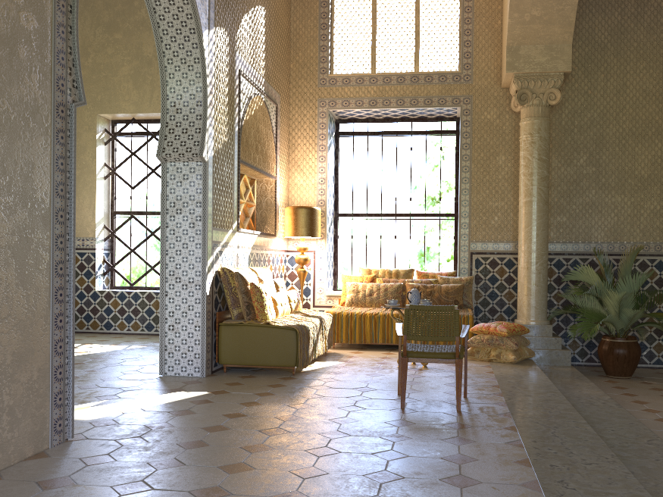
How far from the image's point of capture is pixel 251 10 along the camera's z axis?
39.1ft

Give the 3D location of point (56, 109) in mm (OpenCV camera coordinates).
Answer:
(-2440, -1231, 6086)

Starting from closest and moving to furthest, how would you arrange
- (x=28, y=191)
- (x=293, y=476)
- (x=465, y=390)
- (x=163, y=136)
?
(x=293, y=476) < (x=28, y=191) < (x=465, y=390) < (x=163, y=136)

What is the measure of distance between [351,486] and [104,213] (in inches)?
488

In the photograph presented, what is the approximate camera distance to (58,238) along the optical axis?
20.0ft

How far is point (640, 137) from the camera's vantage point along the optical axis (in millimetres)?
13418

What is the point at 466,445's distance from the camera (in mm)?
6105

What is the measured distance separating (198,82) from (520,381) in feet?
20.7

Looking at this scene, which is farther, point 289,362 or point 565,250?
point 565,250

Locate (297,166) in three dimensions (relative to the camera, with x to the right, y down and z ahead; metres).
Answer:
(-0.74, -1.78, 14.64)

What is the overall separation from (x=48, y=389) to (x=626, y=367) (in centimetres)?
987

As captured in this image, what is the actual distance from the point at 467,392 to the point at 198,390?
3.50m

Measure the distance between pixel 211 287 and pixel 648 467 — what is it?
6.29m

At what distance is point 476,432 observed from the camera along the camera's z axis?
6623mm

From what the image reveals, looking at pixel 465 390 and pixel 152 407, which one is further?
pixel 465 390

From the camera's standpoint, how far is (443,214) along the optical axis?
591 inches

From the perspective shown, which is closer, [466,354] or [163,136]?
[466,354]

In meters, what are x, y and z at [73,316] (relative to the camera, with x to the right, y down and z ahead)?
(-2.39, 0.63, 6.27)

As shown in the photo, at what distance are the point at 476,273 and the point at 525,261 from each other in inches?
50.5

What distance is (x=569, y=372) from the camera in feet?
38.0

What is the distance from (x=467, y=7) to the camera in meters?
14.1

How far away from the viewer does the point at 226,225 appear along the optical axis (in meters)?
10.6

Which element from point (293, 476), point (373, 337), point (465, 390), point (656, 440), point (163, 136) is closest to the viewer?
point (293, 476)
